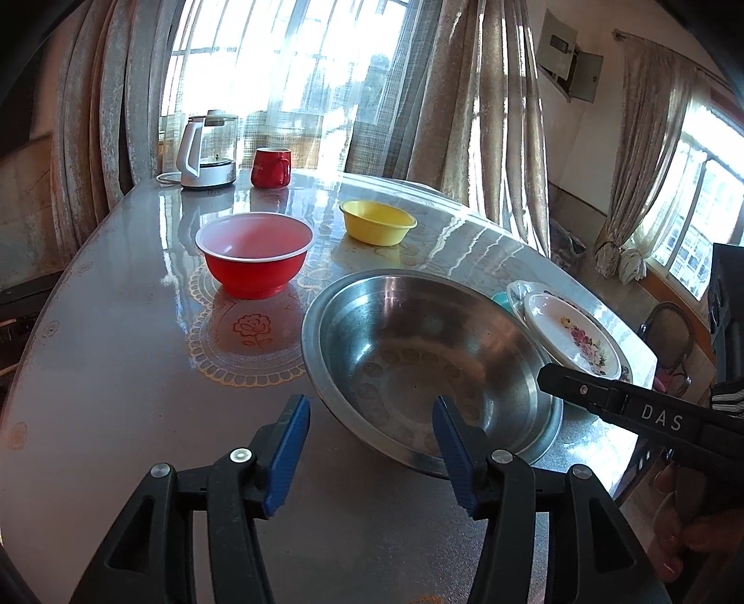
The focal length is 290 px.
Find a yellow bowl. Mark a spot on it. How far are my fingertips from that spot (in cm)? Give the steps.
Where the fingertips would meet: at (368, 398), depth: about 13.1 cm
Yellow bowl: at (373, 223), depth: about 35.9 cm
Ahead = object depth - fingertip depth = 35.9 - 13.1 = 22.8 cm
Right of the fingertips: about 0.5 cm
Down from the fingertips: about -16.7 cm
Distance = sqrt(ahead^2 + right^2 + down^2) = sqrt(22.8^2 + 0.5^2 + (-16.7)^2) = 28.3 cm
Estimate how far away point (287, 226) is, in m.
0.280
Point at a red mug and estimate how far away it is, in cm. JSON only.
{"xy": [272, 162], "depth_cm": 49.3}
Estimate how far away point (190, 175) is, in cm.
43.0
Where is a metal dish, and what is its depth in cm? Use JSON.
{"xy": [388, 340], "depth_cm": 23.1}
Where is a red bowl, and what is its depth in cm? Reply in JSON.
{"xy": [254, 265], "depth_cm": 20.3}
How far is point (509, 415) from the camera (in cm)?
18.0
